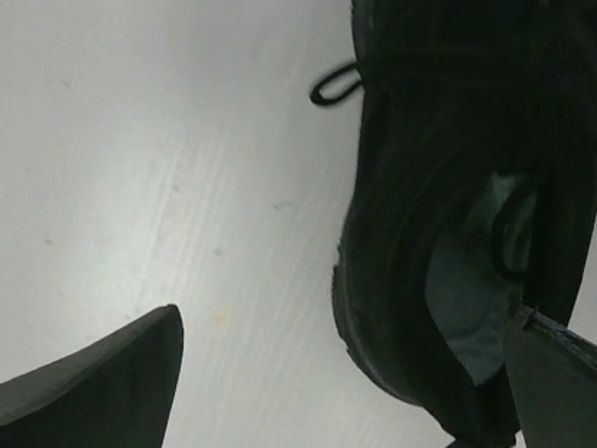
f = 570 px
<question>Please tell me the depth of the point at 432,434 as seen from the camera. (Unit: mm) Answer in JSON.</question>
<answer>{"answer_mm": 272}</answer>
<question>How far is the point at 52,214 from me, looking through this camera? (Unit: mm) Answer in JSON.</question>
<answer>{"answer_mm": 274}</answer>
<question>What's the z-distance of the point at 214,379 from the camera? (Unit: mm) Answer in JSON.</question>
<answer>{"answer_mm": 278}</answer>
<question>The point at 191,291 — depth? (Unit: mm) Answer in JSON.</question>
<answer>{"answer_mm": 273}</answer>
